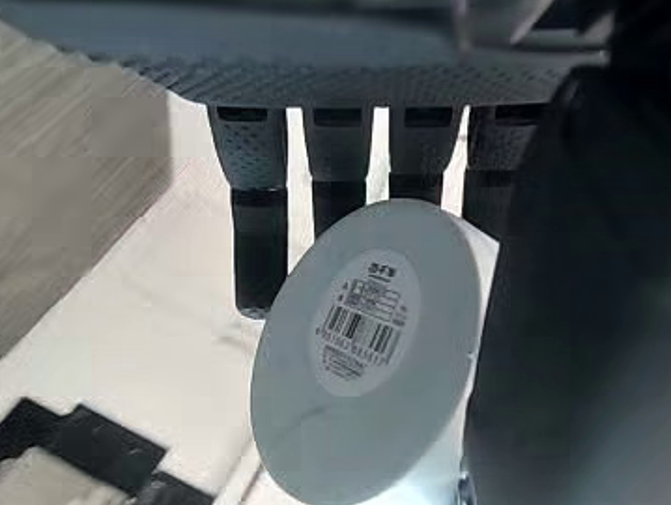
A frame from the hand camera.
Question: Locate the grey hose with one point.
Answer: I can't see the grey hose here.

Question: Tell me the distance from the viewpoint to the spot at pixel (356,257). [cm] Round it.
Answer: 12 cm.

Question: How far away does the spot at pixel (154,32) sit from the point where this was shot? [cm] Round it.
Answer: 6 cm.

